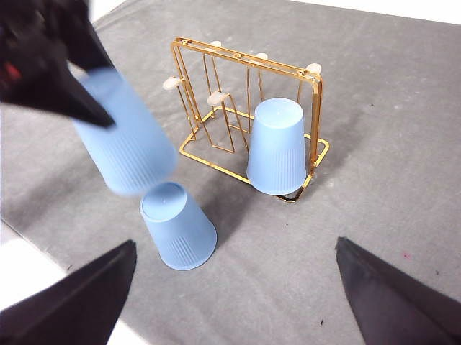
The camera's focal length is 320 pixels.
Determine whether the gripper is lined up with the top cup at x=276, y=170 to a tolerance of 0.04 m. True or false?
Answer:
False
Give the horizontal offset in the image from the fingertips to the blue cup at x=133, y=154. (Unit: m)
Answer:
Probably 0.088 m left.
What's the remaining forward stroke to the blue cup at x=133, y=154 in m?
Answer:
Still 0.160 m.
What's the approach-axis offset to the top cup at x=276, y=170 from the fingertips in m?
Answer:
0.274 m along the approach axis.
